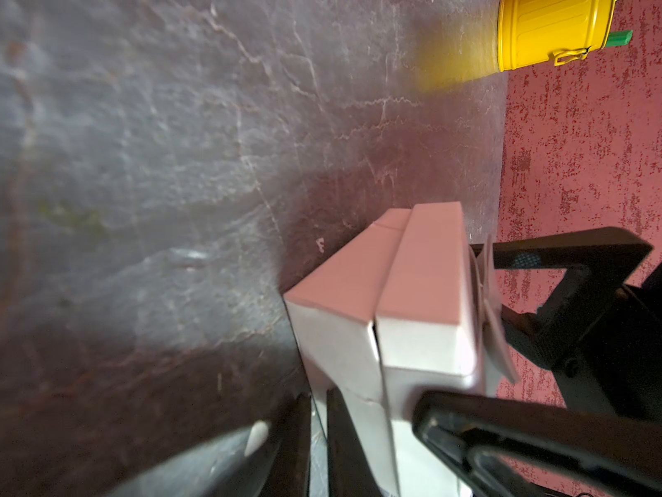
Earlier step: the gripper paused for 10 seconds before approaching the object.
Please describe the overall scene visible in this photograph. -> A black gripper is positioned around a pale, box-like object with pinkish upper faces, which rests on a grey, veined surface. A small yellow container resembling a bin, with a bit of green at one end, stands near the edge of that surface. A mottled reddish-pink area lies beyond the edge.
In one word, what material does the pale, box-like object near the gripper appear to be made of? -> Cardboard
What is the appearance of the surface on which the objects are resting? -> The objects rest on a grey, slightly glossy surface with a veined, stone-like pattern.
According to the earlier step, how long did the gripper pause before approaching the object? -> 10 seconds
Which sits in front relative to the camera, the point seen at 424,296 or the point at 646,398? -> The point seen at 424,296.
